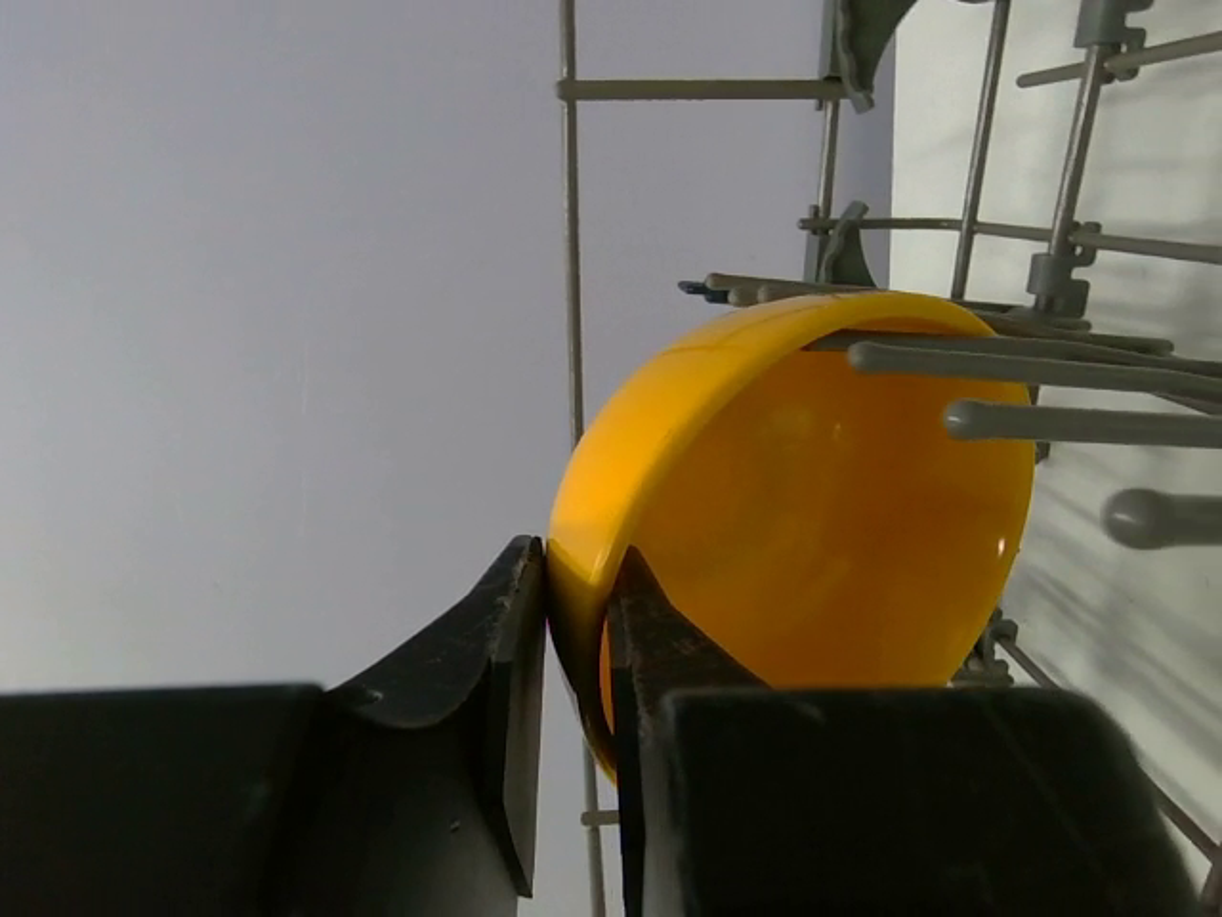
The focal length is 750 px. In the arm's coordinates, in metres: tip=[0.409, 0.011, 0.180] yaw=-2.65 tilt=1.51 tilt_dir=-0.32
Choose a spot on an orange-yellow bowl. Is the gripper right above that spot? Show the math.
Orange-yellow bowl: at (799, 501)
Spot straight below the gripper: (1022, 539)
Error right in the picture ≈ -0.020 m
Error up in the picture ≈ 0.006 m
Picture right, in the arm's axes = (cos(yaw), sin(yaw)) = (cos(-2.65), sin(-2.65)) = (-0.882, -0.472)
Picture up, in the arm's axes = (-sin(yaw), cos(yaw)) = (0.472, -0.882)
Move = error right × picture right + error up × picture up = -0.020 × (-0.882, -0.472) + 0.006 × (0.472, -0.882) = (0.020, 0.004) m
Goal = tip + move = (0.409, 0.011) + (0.020, 0.004) = (0.429, 0.015) m
Distance to move = √(0.020² + 0.004²) = 0.02040 m
Lined up (within 0.02 m)? 0.02040 ≥ 0.02, so no
